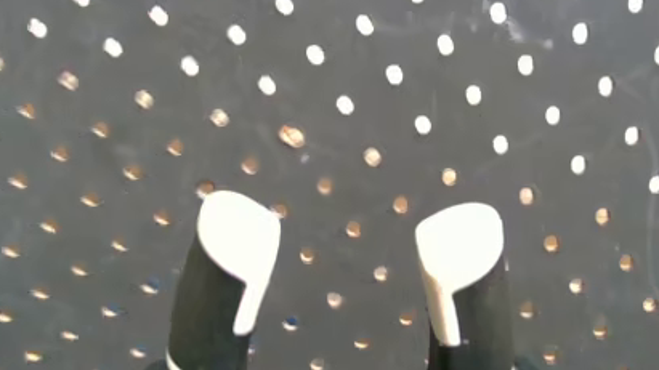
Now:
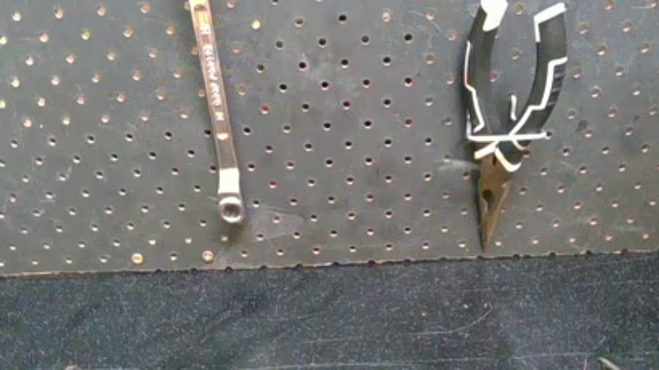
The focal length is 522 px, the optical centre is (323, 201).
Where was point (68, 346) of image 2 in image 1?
out of view
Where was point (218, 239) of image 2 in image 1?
out of view
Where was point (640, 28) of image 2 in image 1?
out of view
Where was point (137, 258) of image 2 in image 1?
out of view
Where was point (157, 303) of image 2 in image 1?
out of view
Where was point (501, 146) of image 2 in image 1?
out of view
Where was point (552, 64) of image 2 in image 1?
out of view
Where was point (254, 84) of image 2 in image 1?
out of view
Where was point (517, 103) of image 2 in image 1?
out of view
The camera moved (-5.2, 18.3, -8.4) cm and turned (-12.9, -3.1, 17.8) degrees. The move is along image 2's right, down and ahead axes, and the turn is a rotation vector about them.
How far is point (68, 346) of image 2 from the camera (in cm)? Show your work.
In image 1: out of view, so can't triangulate
Depth by eye ≈ 32.4 cm
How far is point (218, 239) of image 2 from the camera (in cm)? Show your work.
In image 1: out of view, so can't triangulate
Depth by eye ≈ 37.4 cm
